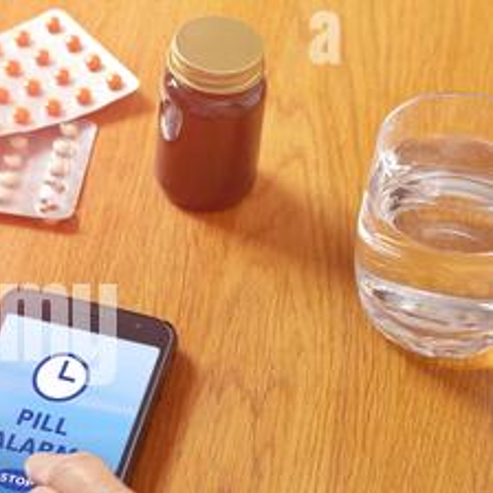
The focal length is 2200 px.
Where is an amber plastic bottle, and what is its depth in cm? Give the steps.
Location: (212, 115)
Opposite edges: (201, 210), (221, 18)
Span in pixels = sqrt((221 - 201)^2 + (210 - 18)^2) = 193 px
Physical span: about 7.9 cm
Depth = focal length * physical span / span in pixels = 2200 * 7.9 / 193 = 90.1 cm
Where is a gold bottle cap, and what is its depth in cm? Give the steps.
Location: (216, 56)
Opposite edges: (170, 49), (263, 60)
Span in pixels = sqrt((263 - 170)^2 + (60 - 49)^2) = 94 px
Physical span: about 3.8 cm
Depth = focal length * physical span / span in pixels = 2200 * 3.8 / 94 = 88.9 cm
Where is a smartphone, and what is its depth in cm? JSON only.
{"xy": [29, 414], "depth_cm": 87.6}
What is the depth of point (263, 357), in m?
0.899
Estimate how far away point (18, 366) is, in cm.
89.0
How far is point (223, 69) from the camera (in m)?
0.884
